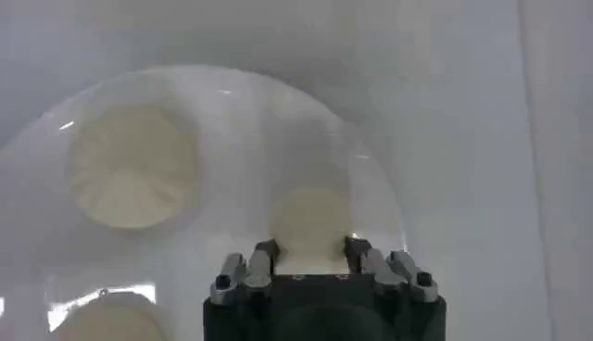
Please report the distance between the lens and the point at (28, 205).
195 millimeters.
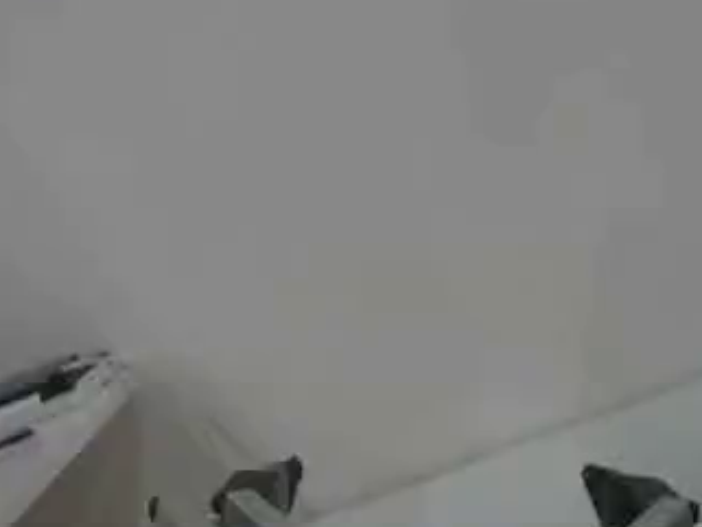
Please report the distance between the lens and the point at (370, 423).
683 millimeters.
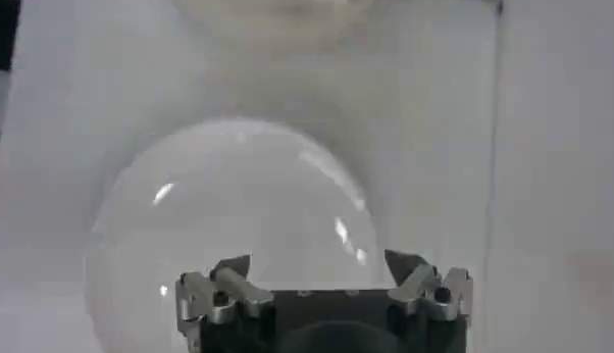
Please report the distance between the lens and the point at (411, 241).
440 millimeters.
